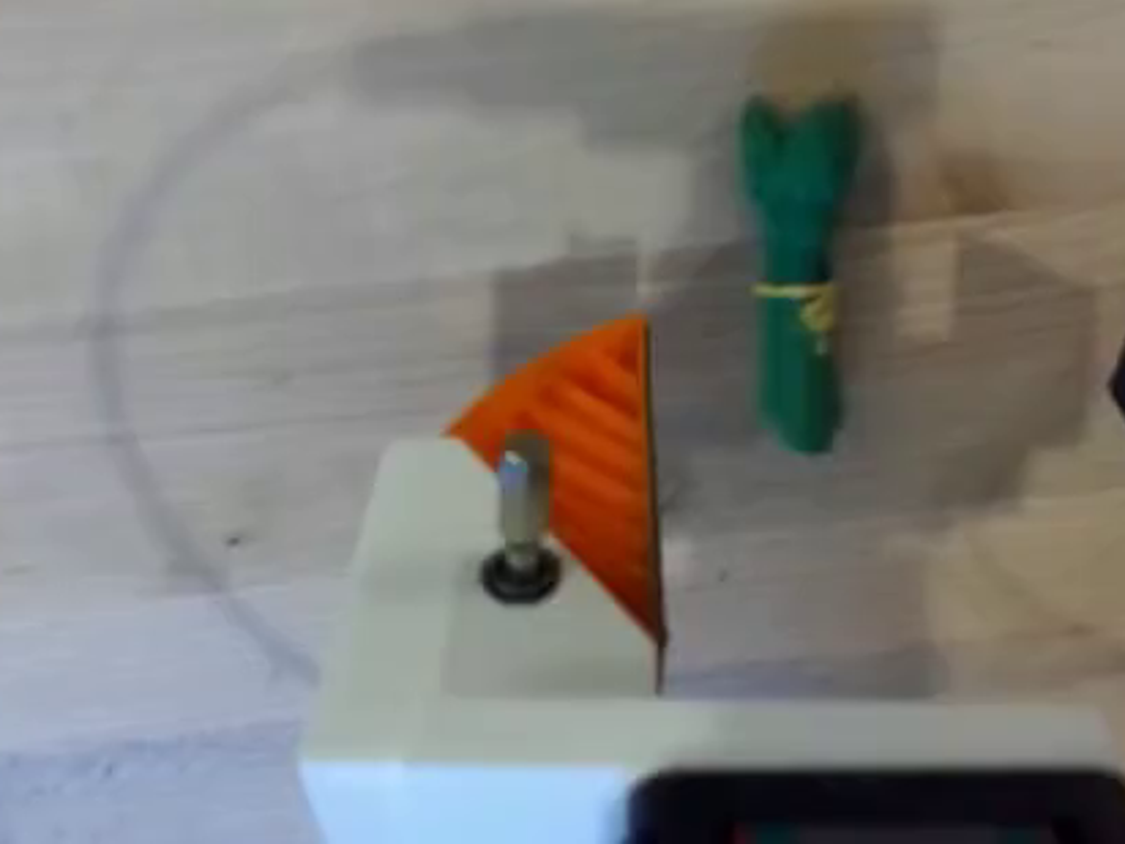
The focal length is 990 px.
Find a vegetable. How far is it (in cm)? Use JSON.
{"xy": [795, 269], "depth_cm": 27.9}
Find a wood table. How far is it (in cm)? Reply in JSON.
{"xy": [116, 189], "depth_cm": 28.7}
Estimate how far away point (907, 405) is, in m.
0.301
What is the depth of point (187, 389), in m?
0.296
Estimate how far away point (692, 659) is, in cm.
31.0
